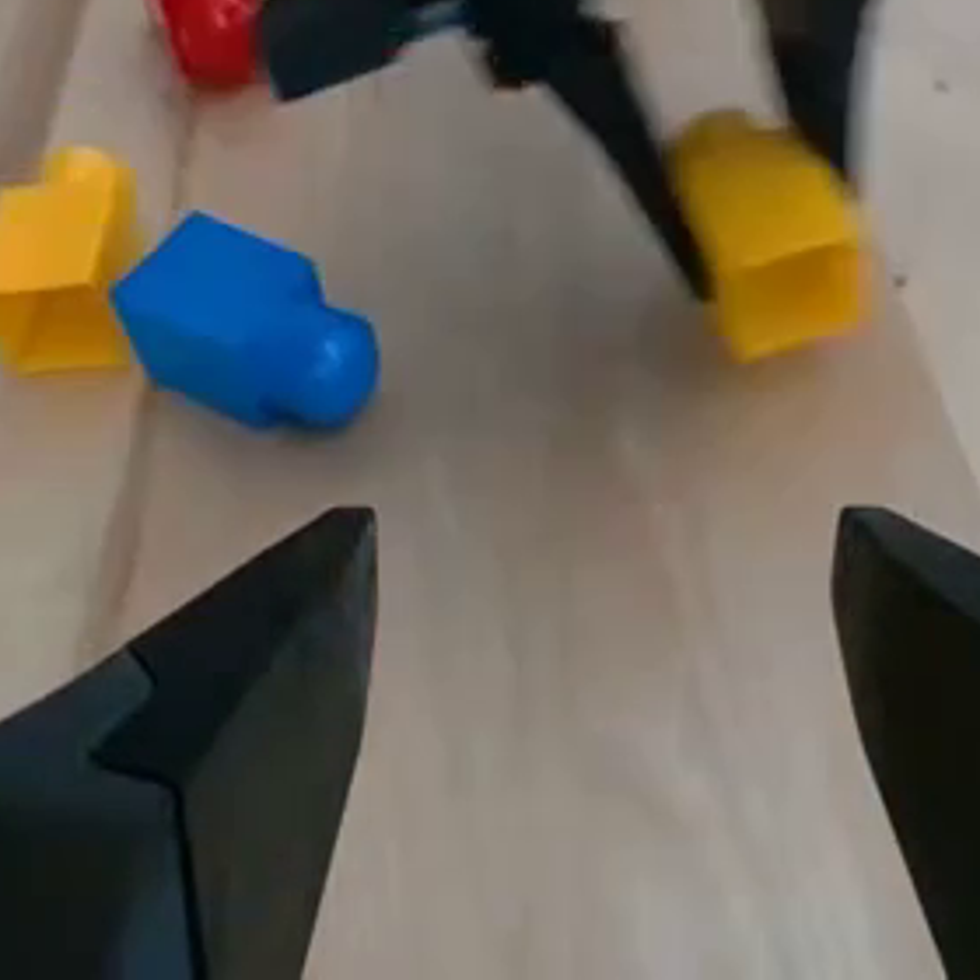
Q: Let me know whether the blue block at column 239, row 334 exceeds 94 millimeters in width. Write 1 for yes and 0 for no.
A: 0
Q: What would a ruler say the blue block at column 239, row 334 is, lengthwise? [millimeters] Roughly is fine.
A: 63 millimeters.
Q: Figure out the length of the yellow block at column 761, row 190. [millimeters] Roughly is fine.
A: 55 millimeters.
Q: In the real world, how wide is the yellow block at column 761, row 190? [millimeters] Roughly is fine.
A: 34 millimeters.
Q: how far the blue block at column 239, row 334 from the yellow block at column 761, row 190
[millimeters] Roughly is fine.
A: 120 millimeters.
